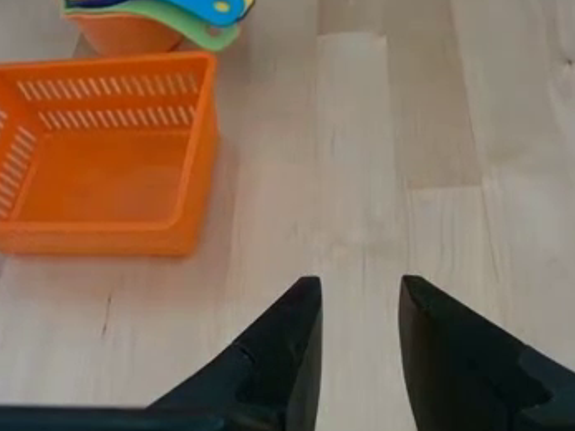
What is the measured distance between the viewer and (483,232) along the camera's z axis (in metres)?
0.28

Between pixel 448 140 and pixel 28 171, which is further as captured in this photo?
pixel 28 171

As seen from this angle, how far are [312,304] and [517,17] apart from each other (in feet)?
1.09

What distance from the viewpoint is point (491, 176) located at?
296mm

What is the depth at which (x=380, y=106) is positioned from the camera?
33.3cm

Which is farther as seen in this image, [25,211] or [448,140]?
[25,211]

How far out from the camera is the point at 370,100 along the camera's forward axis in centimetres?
33.8

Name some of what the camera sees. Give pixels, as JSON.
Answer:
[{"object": "orange mesh basket", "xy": [72, 156]}]

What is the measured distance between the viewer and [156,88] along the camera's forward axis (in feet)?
1.06

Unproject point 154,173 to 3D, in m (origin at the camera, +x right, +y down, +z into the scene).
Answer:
(-0.082, -0.027, 0.339)

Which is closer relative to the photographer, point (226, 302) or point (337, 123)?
point (226, 302)

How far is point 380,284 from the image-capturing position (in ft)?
0.91

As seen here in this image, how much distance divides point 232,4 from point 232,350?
0.30 metres

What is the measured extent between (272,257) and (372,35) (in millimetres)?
175

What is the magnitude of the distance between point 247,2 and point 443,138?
150 mm

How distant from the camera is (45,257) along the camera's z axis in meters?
0.32

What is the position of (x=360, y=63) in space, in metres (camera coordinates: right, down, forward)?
(0.049, -0.101, 0.354)

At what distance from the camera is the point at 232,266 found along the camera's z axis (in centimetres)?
29.9
